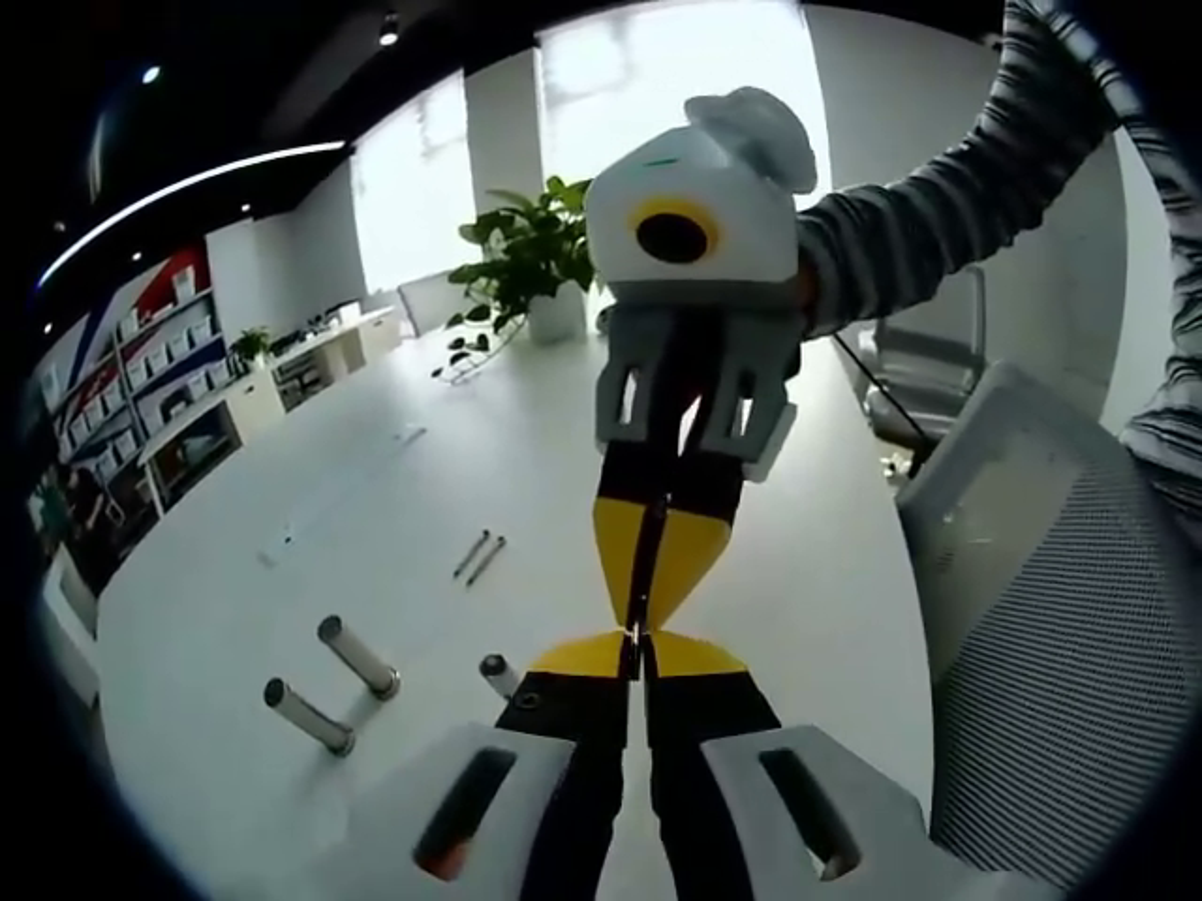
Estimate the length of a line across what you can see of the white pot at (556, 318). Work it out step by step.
True size ≈ 11.9 cm
Opposite edges: (528, 318), (584, 308)
Size in pixels = √((584 − 528)² + (318 − 308)²) = 57 px
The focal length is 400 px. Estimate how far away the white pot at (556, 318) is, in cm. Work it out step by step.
Distance from the camera = focal length × true size ÷ size in pixels = 400 × 11.9 ÷ 57 = 83.5 cm
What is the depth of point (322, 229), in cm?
313.8
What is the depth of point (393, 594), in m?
0.26
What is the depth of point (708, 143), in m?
0.09
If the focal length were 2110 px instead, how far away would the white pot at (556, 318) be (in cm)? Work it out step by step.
Distance from the camera = focal length × true size ÷ size in pixels = 2110 × 11.9 ÷ 57 = 440.5 cm
